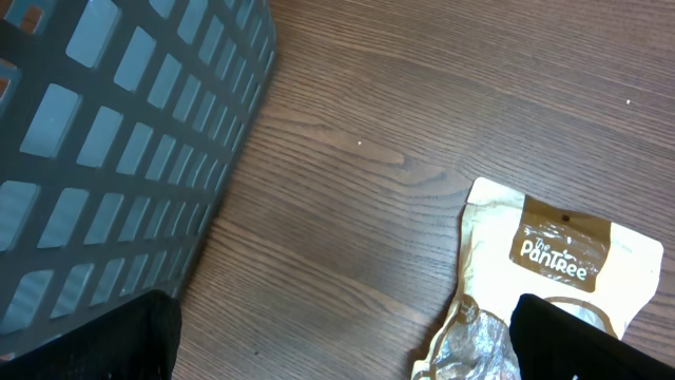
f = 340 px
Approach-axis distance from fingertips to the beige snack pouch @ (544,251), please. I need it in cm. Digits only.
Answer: 15.4
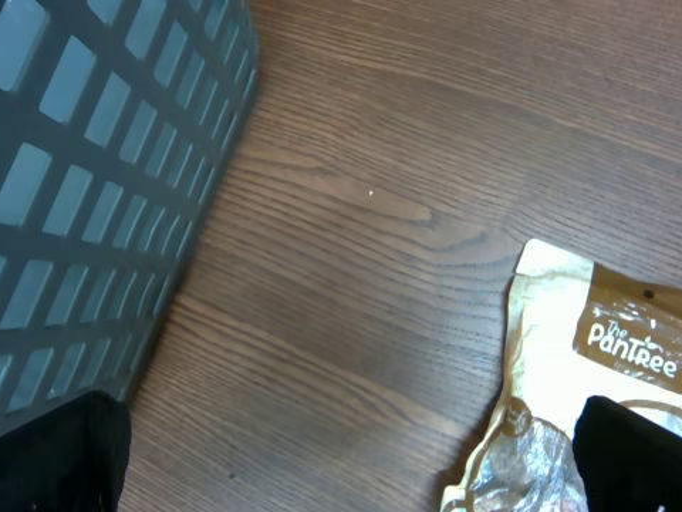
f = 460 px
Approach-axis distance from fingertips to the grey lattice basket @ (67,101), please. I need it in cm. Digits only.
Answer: 8.8
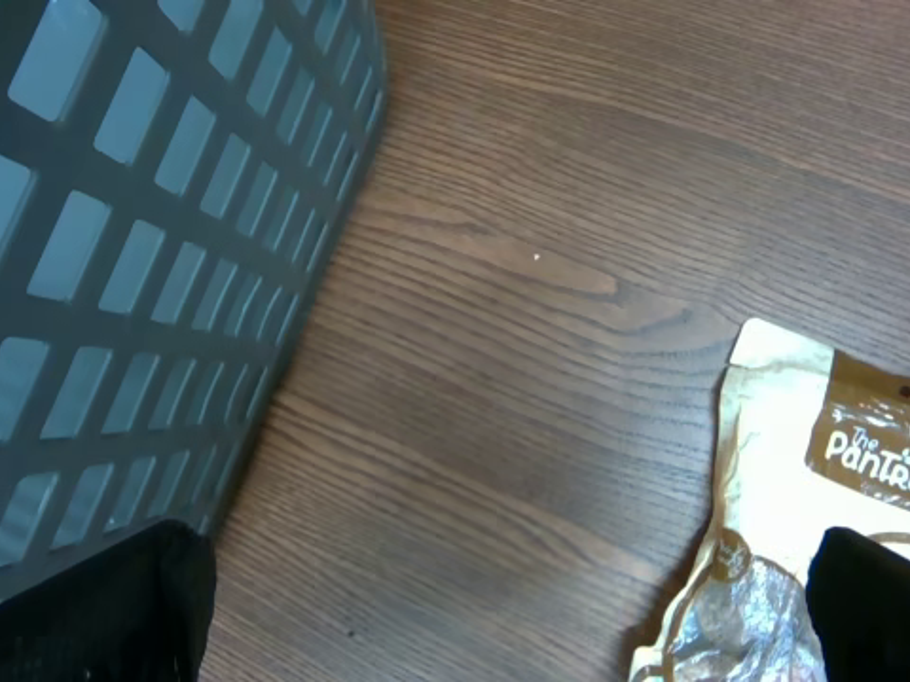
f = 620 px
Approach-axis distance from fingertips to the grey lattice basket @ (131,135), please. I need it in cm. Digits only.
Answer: 8.6
